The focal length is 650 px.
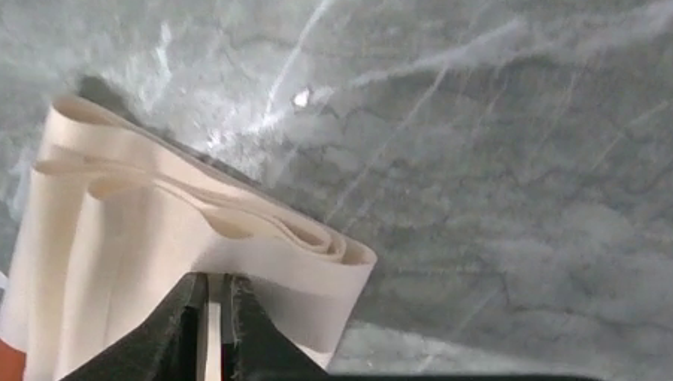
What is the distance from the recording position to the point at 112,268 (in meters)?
0.152

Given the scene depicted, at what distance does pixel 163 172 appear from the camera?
0.468 feet

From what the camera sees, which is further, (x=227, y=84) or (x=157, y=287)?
(x=157, y=287)

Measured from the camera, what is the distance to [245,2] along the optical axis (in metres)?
0.125

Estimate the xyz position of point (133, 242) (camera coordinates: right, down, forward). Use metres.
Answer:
(-0.049, 0.013, 0.150)

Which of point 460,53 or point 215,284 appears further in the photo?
point 215,284

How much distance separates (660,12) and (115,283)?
0.409 ft

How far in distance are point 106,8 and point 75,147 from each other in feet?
0.105

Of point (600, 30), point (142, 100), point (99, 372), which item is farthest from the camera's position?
point (142, 100)

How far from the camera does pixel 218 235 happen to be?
14.4 centimetres

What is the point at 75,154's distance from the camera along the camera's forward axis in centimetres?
14.2

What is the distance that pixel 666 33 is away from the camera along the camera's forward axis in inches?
4.51

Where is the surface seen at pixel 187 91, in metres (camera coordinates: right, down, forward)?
(-0.032, -0.021, 0.135)

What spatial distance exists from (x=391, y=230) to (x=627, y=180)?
1.74 inches

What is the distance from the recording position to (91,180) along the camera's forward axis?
0.471ft

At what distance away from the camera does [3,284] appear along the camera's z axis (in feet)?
0.560

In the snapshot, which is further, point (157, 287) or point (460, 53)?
point (157, 287)

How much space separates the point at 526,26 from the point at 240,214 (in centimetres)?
6.7

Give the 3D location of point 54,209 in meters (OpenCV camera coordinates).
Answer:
(-0.067, 0.005, 0.146)

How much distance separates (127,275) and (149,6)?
0.213ft

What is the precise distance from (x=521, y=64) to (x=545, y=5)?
0.011 metres

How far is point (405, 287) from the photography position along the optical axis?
145 millimetres

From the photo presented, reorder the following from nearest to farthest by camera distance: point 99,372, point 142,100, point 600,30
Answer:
point 99,372 < point 600,30 < point 142,100
